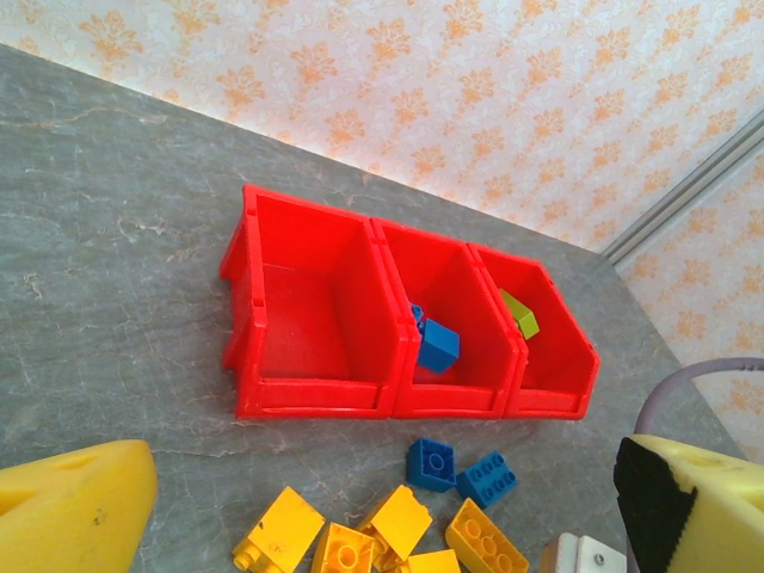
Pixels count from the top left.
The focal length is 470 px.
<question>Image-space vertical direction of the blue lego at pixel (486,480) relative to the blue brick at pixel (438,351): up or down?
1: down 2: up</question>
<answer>1</answer>
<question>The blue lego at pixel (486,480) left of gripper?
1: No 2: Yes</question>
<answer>1</answer>
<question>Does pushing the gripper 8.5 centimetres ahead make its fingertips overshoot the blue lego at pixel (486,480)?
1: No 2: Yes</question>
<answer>1</answer>
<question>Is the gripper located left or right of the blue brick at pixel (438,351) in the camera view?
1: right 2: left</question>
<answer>2</answer>
